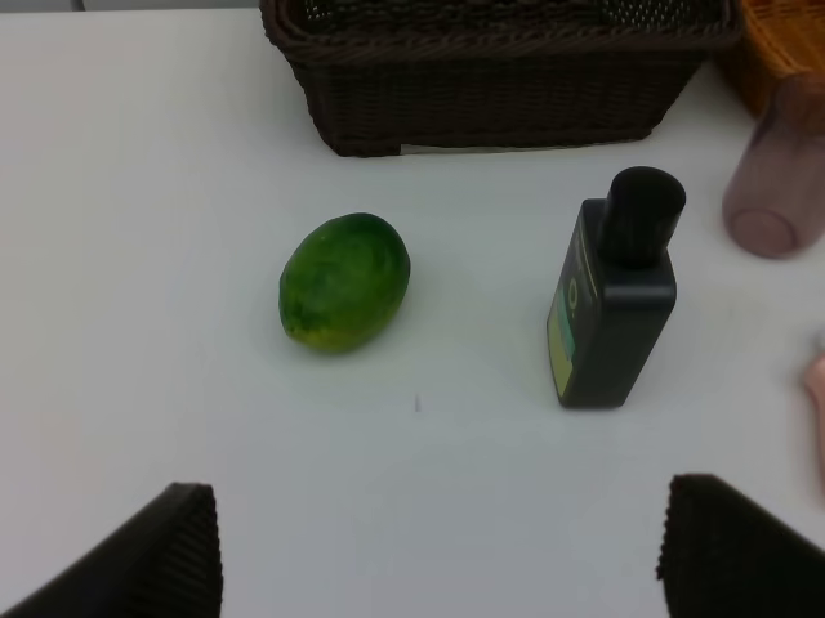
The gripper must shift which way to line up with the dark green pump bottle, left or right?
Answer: right
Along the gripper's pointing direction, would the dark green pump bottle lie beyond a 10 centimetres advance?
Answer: Yes
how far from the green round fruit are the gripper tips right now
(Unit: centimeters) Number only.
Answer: 27.5
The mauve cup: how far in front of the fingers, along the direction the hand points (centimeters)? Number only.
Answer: 35.0
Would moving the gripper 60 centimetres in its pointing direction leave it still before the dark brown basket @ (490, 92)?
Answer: No
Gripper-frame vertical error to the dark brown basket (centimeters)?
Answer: up: 1.2
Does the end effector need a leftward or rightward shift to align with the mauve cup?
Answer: right
